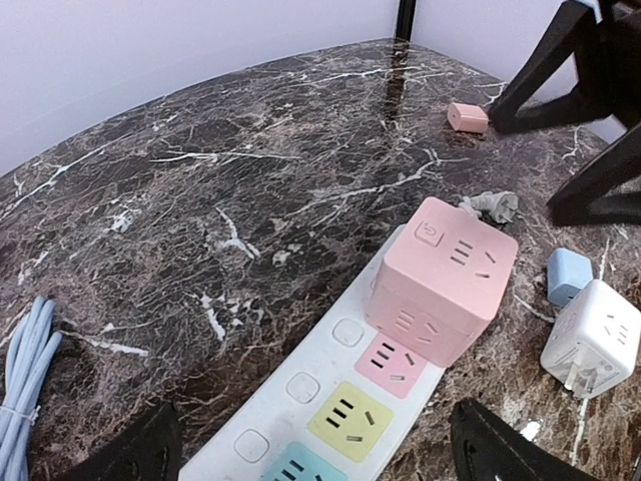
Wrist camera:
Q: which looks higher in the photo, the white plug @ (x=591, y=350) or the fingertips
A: the white plug @ (x=591, y=350)
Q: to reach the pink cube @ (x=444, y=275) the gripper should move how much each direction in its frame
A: right by 5.7 cm, up by 1.3 cm, forward by 6.8 cm
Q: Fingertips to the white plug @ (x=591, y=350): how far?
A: 18.6 cm
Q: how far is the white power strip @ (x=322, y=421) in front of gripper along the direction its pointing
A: 4.6 cm
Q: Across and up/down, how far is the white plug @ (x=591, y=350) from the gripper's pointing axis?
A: right by 17.3 cm, down by 4.0 cm
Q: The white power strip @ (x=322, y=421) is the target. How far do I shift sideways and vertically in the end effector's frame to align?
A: right by 0.2 cm, down by 6.1 cm
